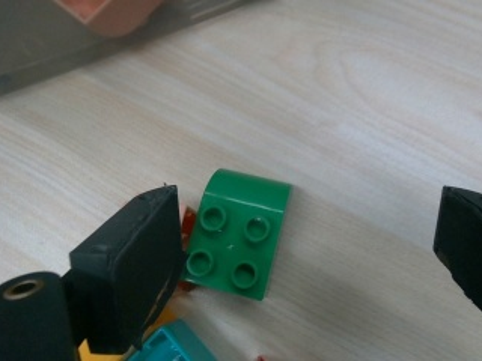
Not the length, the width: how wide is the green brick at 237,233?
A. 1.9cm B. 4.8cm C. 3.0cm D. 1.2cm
C. 3.0cm
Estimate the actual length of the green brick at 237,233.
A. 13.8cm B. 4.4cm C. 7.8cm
B. 4.4cm
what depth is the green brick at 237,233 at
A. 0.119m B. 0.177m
A. 0.119m
